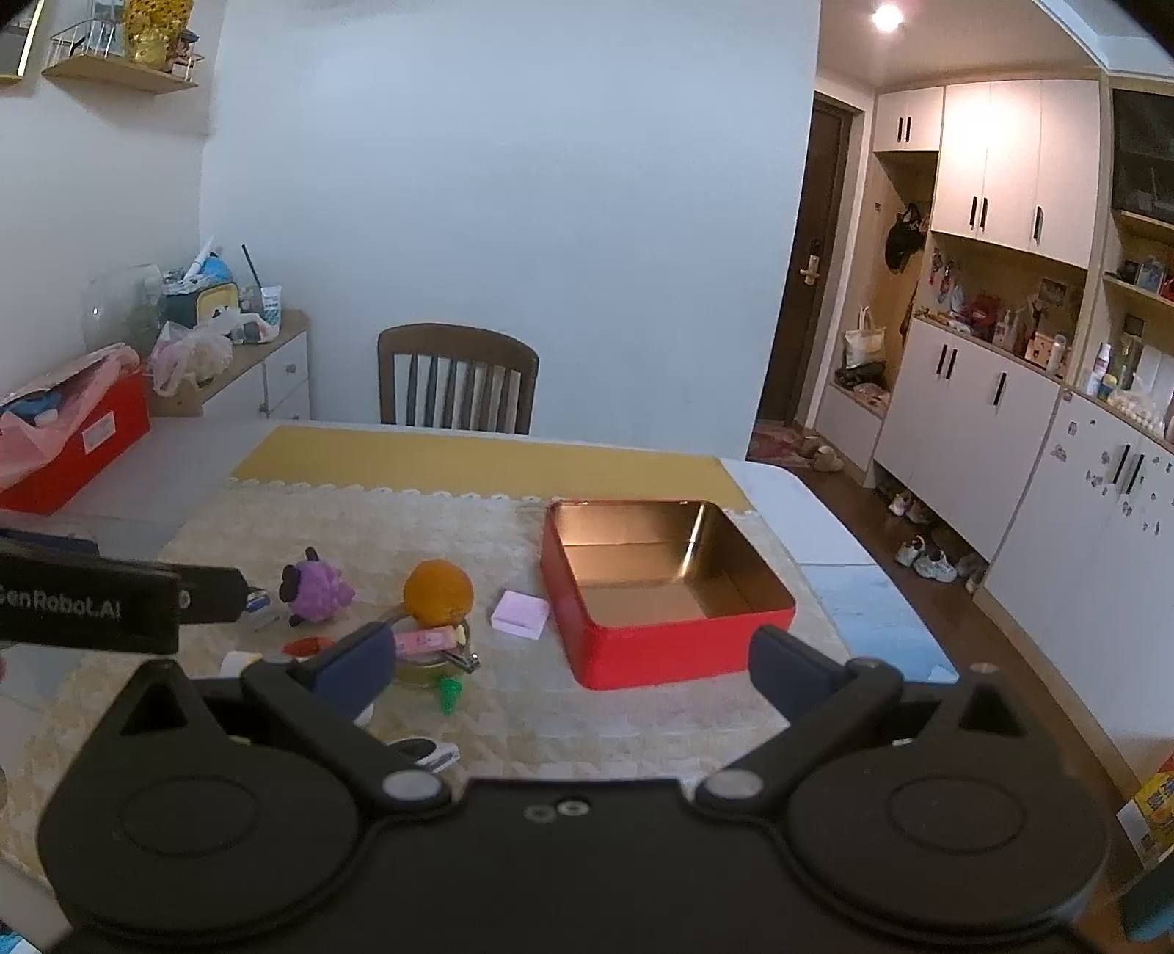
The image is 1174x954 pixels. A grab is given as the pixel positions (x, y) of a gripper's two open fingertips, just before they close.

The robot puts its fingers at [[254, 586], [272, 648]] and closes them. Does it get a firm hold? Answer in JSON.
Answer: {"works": false, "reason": "misses"}

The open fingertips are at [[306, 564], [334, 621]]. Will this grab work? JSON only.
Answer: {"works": true}

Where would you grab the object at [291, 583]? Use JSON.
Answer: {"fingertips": [[273, 609], [356, 578]]}

